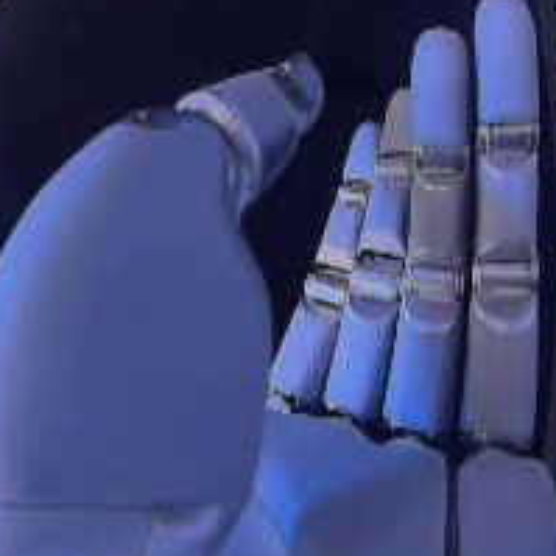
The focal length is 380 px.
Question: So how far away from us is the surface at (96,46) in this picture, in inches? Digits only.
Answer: 33.9

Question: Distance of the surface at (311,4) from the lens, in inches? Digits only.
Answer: 27.9

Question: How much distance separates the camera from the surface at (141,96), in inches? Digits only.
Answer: 30.8

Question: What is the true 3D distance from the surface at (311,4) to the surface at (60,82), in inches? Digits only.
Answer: 27.9

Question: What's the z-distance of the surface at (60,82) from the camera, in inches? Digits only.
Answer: 34.4

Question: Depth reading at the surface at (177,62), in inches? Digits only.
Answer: 30.5

